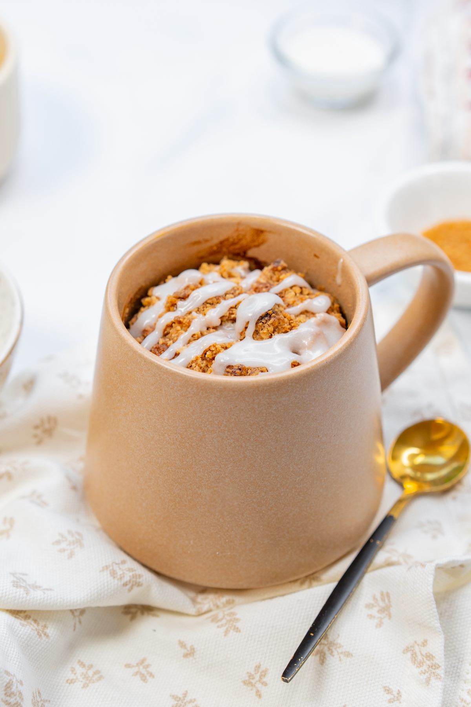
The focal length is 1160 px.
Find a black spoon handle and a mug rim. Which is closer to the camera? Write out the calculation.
Black spoon handle: at (343, 592), depth ~ 38.8 cm
Mug rim: at (240, 380), depth ~ 34.3 cm
Compare the depths: 34.3 < 38.8
Answer: mug rim
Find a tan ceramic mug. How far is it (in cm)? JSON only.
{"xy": [249, 430], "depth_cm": 35.0}
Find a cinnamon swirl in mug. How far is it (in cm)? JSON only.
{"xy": [236, 319], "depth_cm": 38.1}
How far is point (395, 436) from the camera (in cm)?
45.4
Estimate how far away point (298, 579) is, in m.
0.397
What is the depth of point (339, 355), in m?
0.353
